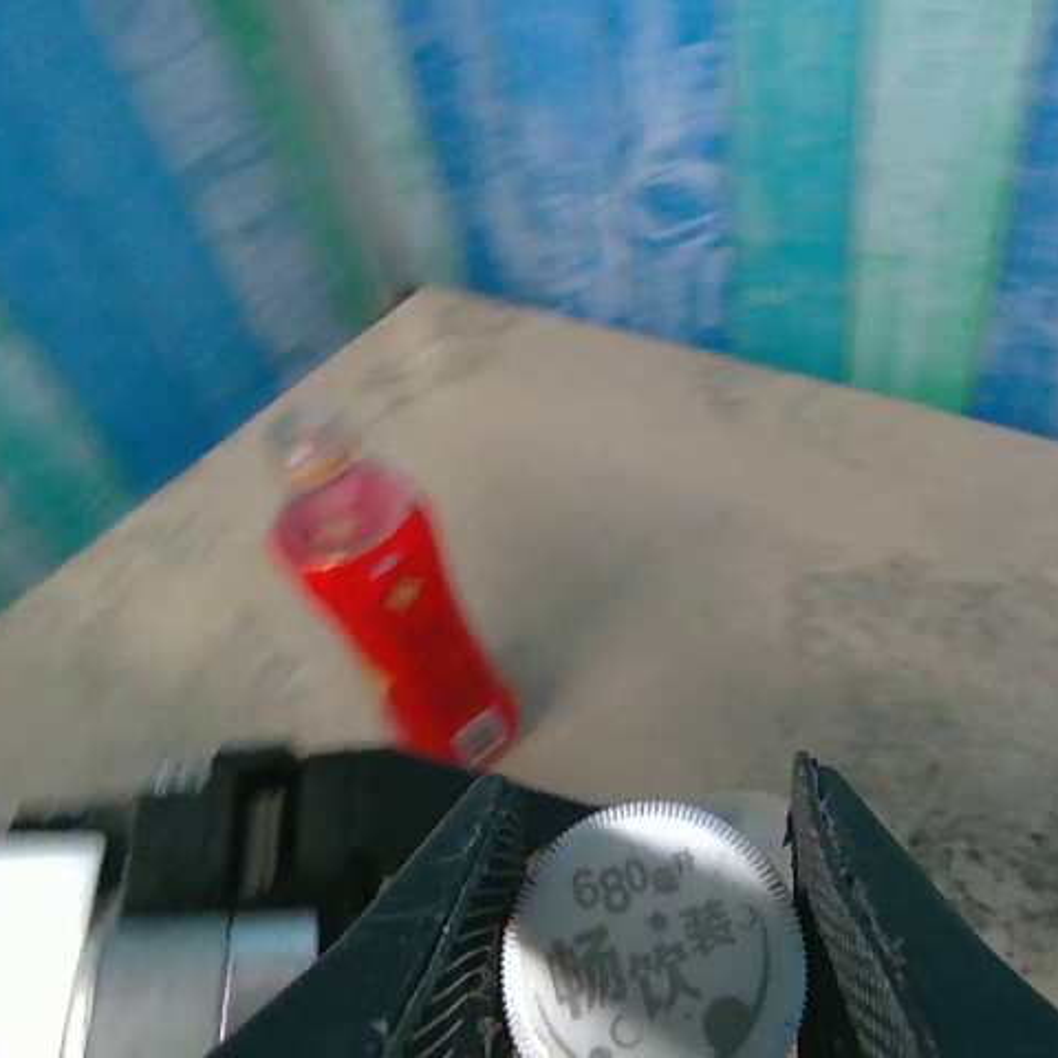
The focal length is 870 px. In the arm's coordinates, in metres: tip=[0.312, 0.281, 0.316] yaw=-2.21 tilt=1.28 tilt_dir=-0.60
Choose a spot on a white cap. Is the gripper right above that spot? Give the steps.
White cap: pixel (649, 953)
Where the gripper would land: (657, 818)
Offset right in the picture ≈ 0.001 m
Offset up in the picture ≈ -0.016 m
Picture right, in the arm's axes = (cos(yaw), sin(yaw)) = (cos(-2.21), sin(-2.21)) = (-0.597, -0.803)
Picture up, in the arm's axes = (-sin(yaw), cos(yaw)) = (0.803, -0.597)
Move = offset right * picture right + offset up * picture up = 0.001 * (-0.597, -0.803) + (-0.016) * (0.803, -0.597) = (-0.013, 0.009) m
New position = tip + move = (0.312, 0.281) + (-0.013, 0.009) = (0.299, 0.290) m
Length of the move = sqrt((-0.013)^2 + 0.009^2) = 0.016 m
Lined up (within 0.02 m)? 0.016 < 0.02, so yes
